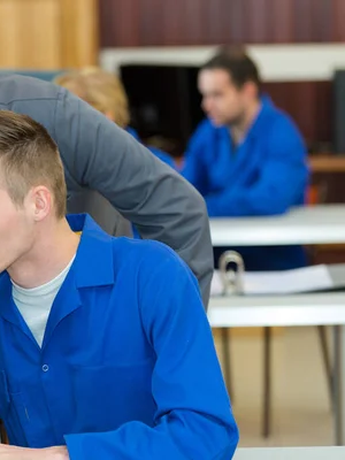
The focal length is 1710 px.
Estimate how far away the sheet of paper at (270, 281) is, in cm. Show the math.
Edges: (211, 284), (344, 277)
Actual span: about 40.1 cm
Apparent span = sqrt((344 - 211)^2 + (284 - 277)^2) = 133 px
Distance = focal length * actual span / apparent span = 1710 * 40.1 / 133 = 515.6 cm
